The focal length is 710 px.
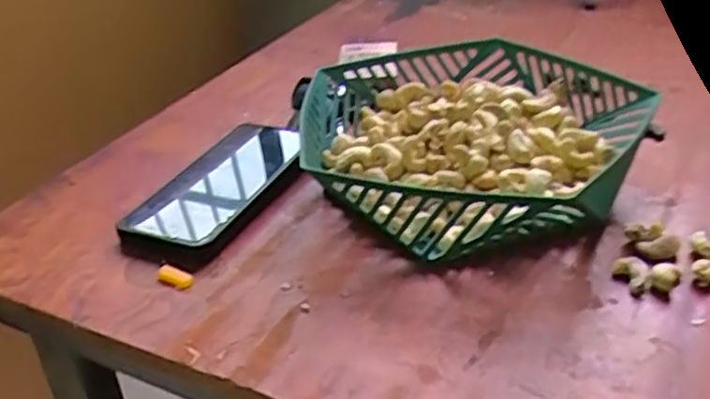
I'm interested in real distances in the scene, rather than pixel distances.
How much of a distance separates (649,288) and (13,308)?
15.11 inches

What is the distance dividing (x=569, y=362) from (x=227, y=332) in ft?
0.602

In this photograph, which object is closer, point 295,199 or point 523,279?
point 523,279

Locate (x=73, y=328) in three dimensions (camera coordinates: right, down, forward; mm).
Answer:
(-166, 76, 419)

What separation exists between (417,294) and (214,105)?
0.967ft

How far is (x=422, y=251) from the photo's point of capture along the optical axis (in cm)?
42.3

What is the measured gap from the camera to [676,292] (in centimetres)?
39.4

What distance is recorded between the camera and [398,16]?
0.773 metres

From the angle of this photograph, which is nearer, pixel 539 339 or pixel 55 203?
pixel 539 339

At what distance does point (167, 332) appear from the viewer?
1.330 ft

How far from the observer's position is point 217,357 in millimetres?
378

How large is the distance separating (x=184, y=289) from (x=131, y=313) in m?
0.033

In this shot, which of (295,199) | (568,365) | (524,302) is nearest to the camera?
(568,365)

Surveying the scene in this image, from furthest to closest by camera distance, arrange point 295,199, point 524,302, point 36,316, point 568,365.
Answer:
point 295,199 → point 36,316 → point 524,302 → point 568,365

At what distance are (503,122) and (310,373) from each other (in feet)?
0.702

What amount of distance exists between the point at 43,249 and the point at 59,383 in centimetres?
11.3

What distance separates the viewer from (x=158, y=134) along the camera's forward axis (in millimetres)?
587

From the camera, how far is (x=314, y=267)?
0.439 meters

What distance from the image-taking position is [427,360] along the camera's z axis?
14.51 inches

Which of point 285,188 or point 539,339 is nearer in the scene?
point 539,339

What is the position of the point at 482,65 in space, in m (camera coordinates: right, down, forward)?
(0.099, -0.104, 0.549)

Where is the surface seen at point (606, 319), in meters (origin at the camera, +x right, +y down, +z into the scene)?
(0.135, 0.064, 0.380)

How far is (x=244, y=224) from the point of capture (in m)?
0.472
